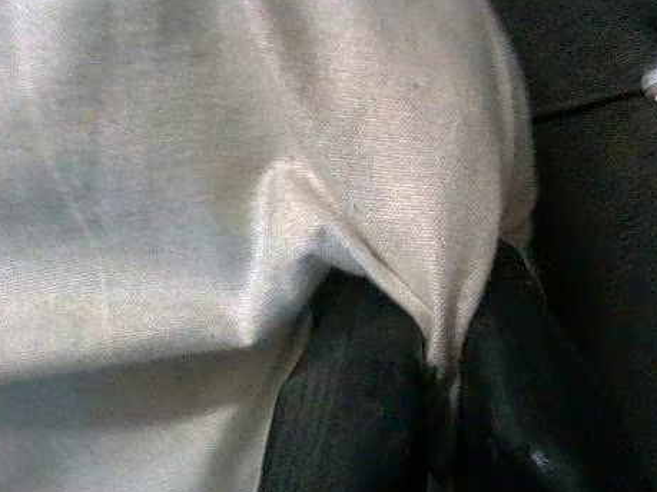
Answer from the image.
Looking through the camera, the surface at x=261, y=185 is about 75 millimetres away.
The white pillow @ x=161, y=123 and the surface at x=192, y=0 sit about 16 millimetres from each other.
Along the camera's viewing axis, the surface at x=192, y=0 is 71 millimetres out.
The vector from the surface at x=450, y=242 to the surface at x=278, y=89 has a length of 29 millimetres.
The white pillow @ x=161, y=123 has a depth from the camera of 71 millimetres.
